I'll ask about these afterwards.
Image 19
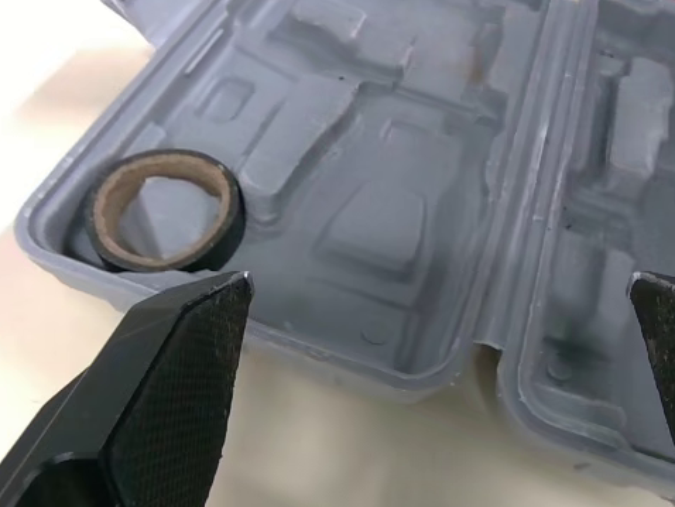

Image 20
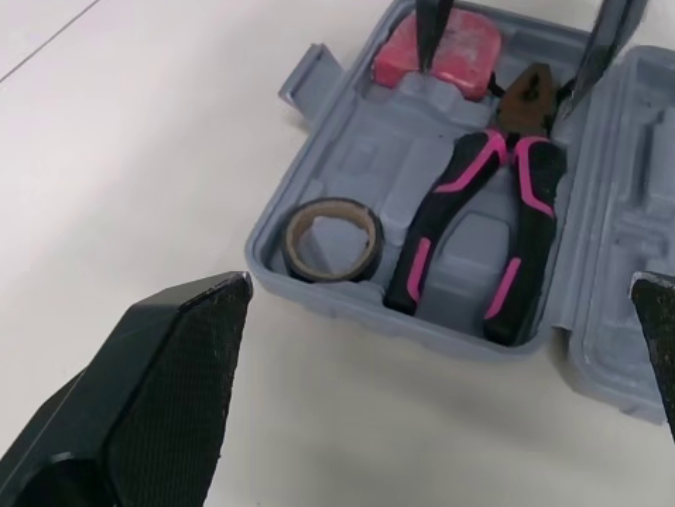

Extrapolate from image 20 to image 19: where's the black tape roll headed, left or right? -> left
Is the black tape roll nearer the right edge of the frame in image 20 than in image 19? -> yes
